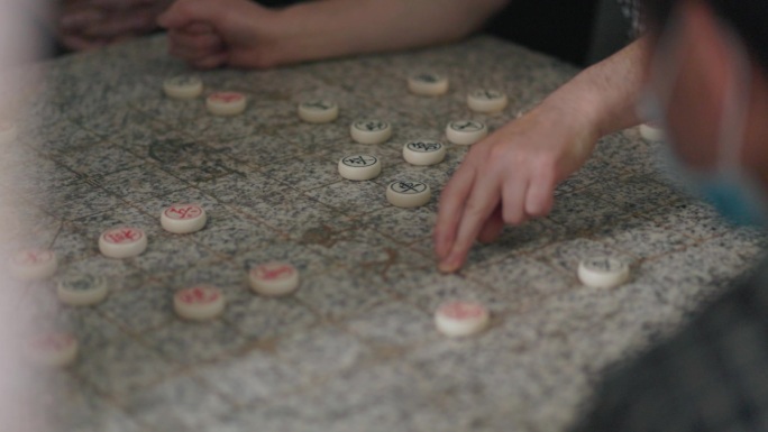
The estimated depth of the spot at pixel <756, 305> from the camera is 1.15 metres.
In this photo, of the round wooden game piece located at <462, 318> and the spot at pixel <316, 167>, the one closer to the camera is the round wooden game piece located at <462, 318>.
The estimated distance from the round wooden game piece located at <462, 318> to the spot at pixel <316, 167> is 0.35 metres.
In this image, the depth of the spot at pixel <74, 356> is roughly 1.19 metres.
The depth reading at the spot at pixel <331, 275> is 1.31 metres.
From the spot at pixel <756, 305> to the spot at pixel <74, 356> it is 0.51 metres.
